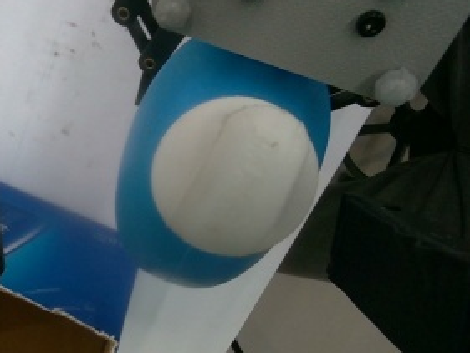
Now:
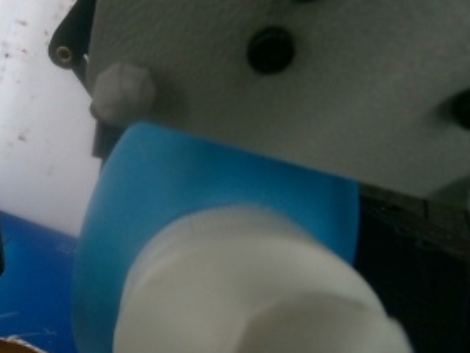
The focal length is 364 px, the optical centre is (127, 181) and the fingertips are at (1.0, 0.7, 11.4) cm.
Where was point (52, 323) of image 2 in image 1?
[91, 301]
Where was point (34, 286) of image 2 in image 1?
[73, 268]
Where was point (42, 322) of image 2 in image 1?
[82, 299]
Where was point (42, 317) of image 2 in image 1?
[82, 294]
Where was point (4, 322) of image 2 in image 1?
[48, 295]
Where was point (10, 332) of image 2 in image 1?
[54, 304]
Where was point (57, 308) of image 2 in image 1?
[95, 289]
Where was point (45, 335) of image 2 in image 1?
[86, 310]
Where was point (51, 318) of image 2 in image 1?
[89, 297]
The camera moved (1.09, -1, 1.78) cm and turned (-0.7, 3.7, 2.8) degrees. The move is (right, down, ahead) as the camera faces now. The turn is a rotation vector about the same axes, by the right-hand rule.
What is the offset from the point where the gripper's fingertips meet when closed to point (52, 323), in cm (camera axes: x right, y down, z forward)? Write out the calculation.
In image 1: (91, 301)
Lens distortion: small
Corrected for the turn = (91, 301) rotated by (0.7, -3.7, -2.8) degrees = (73, 299)
Shift in y = 299 - 323 = -24 px
Pixels from centre = 299 - 181 = 118 px
Depth = (focal length * move down - pixels from centre * move ahead) / shift = (364 * (-1) - 118 * 1.78) / (-24) = (-364 - 210.04) / (-24) = -574.04 / (-24) = 23.9 cm
Right of the camera = (x - centre x) * depth / focal length = (52 - 127) * 23.9 / 364 = -4.9 cm
Down from the camera = (y - centre y) * depth / focal length = (323 - 181) * 23.9 / 364 = 9.3 cm
From the fingertips = (right, down, depth) - fingertips = (-4.9, 9.3, 23.9) - (1.0, 0.7, 11.4) = (-5.9, 8.6, 12.5) cm
Between the fingers? no
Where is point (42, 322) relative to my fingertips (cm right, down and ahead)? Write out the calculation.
In image 1: (82, 299)
Lens distortion: small
Corrected for the turn = (82, 299) rotated by (0.7, -3.7, -2.8) degrees = (64, 298)
Shift in y = 298 - 322 = -24 px
Pixels from centre = 298 - 181 = 117 px
Depth = (focal length * move down - pixels from centre * move ahead) / shift = (364 * (-1) - 117 * 1.78) / (-24) = (-364 - 208.26) / (-24) = -572.26 / (-24) = 23.8 cm
Right of the camera = (x - centre x) * depth / focal length = (42 - 127) * 23.8 / 364 = -5.6 cm
Down from the camera = (y - centre y) * depth / focal length = (322 - 181) * 23.8 / 364 = 9.2 cm
From the fingertips = (right, down, depth) - fingertips = (-5.6, 9.2, 23.8) - (1.0, 0.7, 11.4) = (-6.6, 8.5, 12.4) cm
Between the fingers? no
